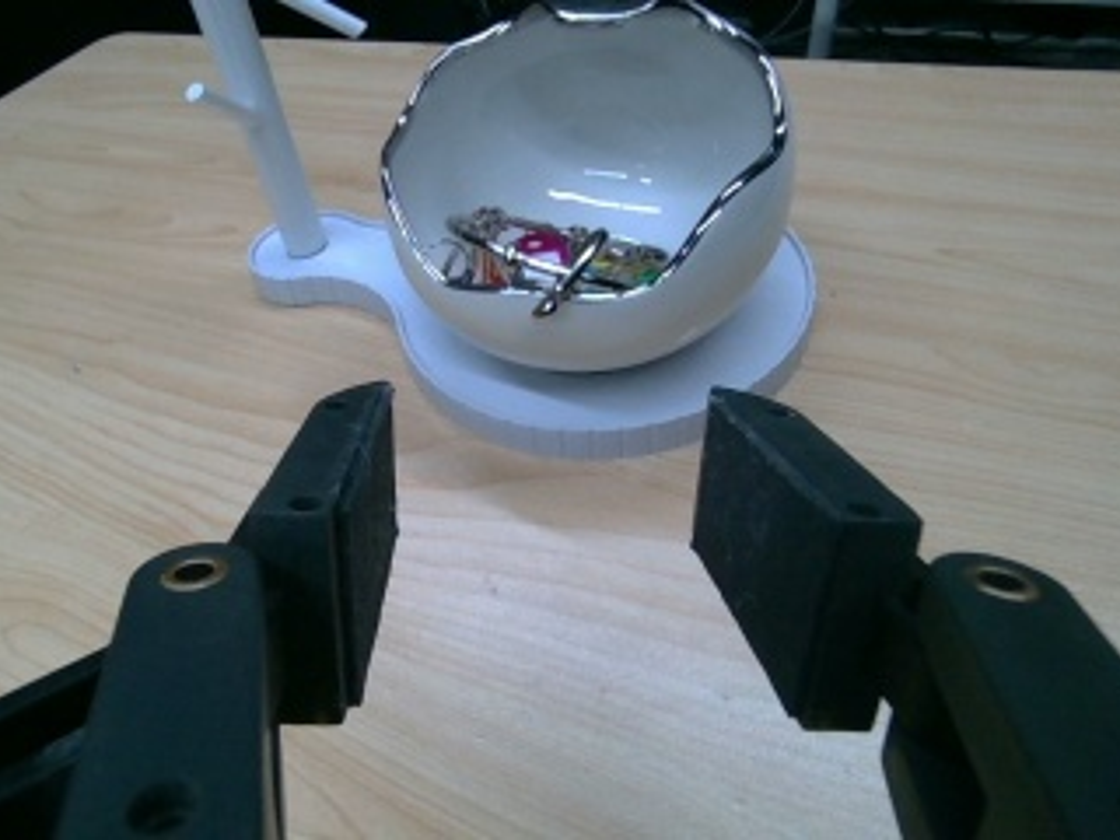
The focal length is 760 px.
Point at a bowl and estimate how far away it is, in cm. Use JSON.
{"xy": [593, 162], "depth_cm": 30.0}
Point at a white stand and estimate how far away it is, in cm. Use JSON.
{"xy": [624, 411], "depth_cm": 26.3}
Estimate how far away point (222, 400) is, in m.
0.32
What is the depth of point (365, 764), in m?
0.21
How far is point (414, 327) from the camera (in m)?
0.31
